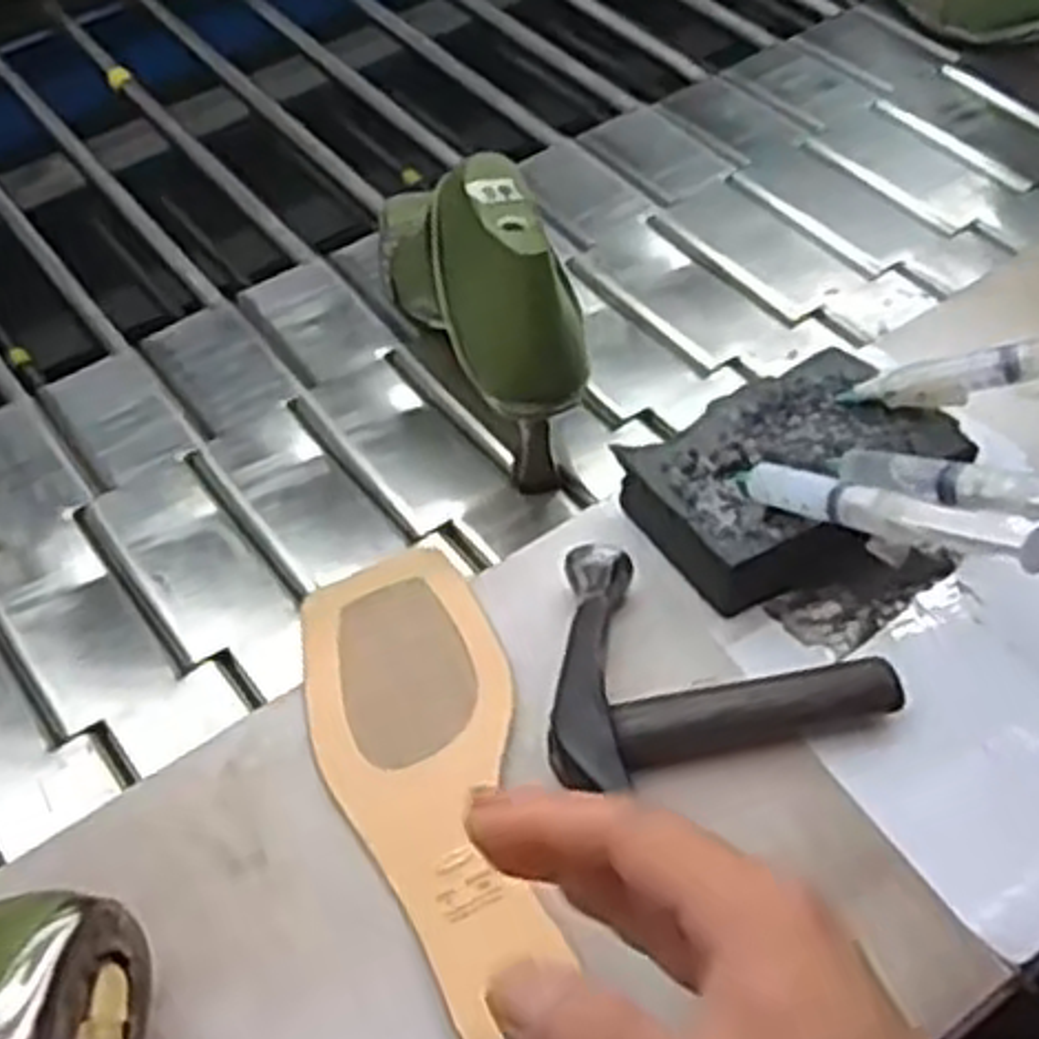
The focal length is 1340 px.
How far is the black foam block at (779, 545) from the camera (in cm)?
57.6
